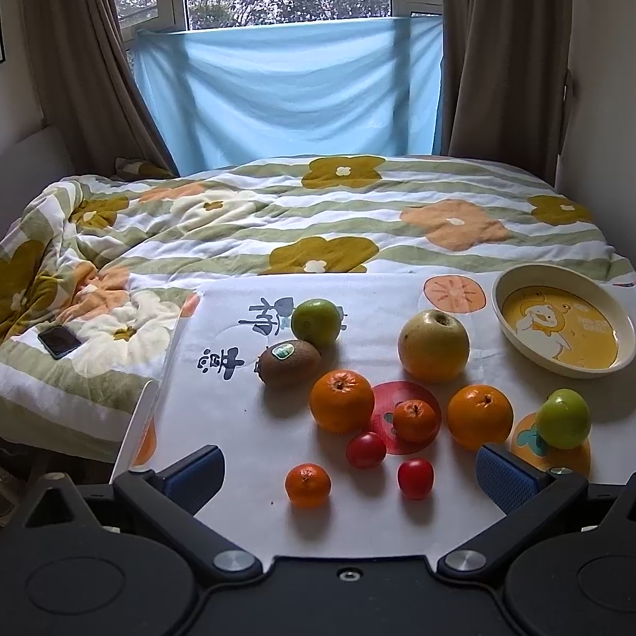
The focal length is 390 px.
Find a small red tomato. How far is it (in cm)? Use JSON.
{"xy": [416, 475], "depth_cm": 29.6}
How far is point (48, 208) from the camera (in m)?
0.753
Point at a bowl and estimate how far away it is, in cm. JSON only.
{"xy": [556, 315], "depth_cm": 44.4}
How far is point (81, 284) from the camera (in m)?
0.846
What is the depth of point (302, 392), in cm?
38.4
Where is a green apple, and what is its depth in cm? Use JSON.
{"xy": [562, 422], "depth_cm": 30.4}
